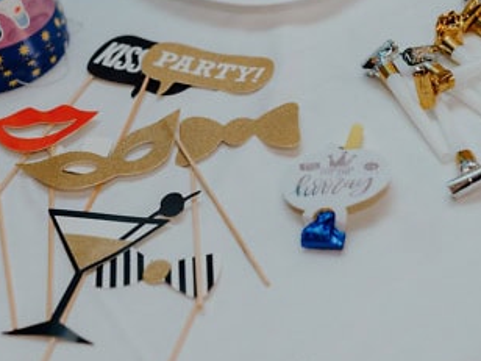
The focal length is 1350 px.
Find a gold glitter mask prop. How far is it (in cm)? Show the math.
Position in the image: (110, 163)
Endpoints: (38, 180), (172, 139)
Size in the image = sqrt((172 - 38)**2 + (180 - 139)**2) = 140 px
Physical size ~ 9.5 cm
Depth = focal length * physical size / size in the image = 1350 * 9.5 / 140 = 91.6 cm
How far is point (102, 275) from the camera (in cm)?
84.8
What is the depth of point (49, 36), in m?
0.990
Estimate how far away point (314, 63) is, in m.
0.982
